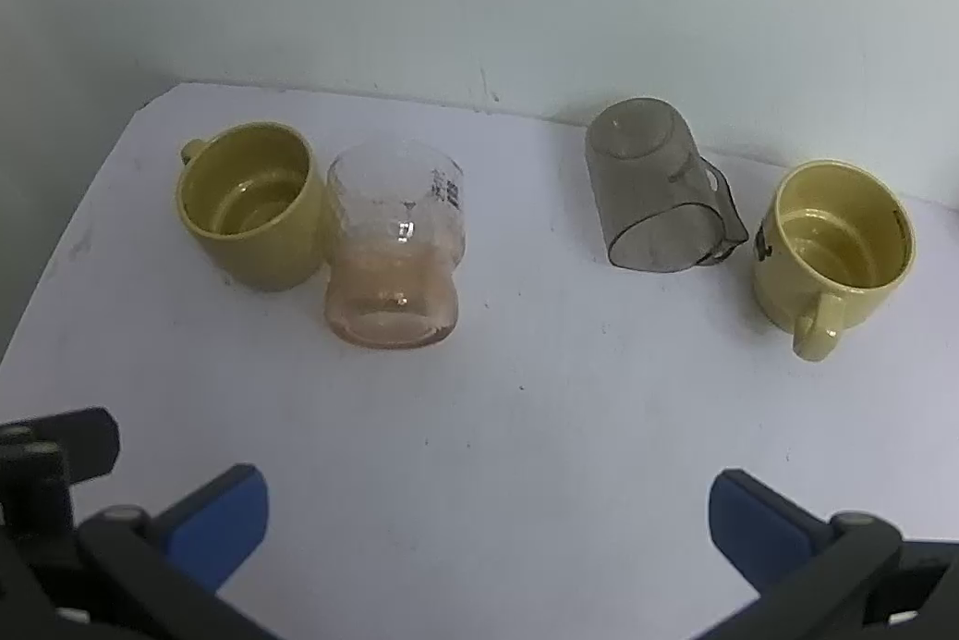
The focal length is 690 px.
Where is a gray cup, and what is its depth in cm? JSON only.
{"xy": [659, 203], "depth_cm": 37.5}
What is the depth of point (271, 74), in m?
0.462
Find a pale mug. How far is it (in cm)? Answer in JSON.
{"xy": [833, 249], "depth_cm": 38.2}
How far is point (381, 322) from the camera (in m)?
0.380
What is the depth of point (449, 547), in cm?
34.9
